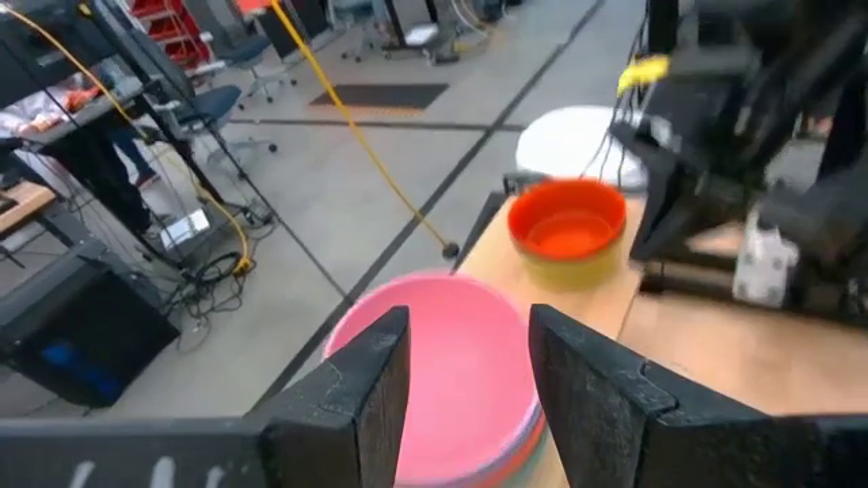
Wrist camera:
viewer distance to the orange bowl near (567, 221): 0.486 m
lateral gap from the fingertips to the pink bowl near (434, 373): left: 0.013 m
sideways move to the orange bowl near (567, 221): right: 0.132 m
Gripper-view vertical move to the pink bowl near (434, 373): down
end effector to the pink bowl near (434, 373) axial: 0.174 m
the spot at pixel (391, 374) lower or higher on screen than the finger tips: lower
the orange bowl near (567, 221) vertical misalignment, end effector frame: down: 0.083 m
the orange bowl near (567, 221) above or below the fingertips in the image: above
